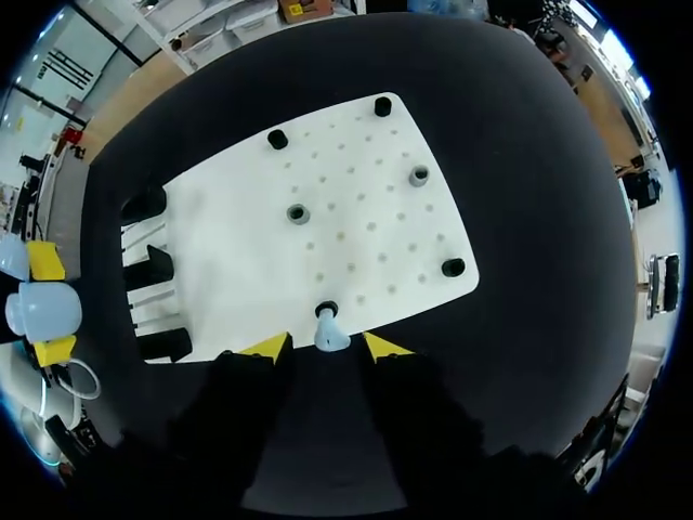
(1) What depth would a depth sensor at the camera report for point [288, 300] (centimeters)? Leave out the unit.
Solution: 14.0
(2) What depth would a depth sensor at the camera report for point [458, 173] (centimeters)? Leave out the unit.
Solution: 14.1
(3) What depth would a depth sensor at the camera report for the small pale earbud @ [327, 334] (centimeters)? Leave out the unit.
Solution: 10.4
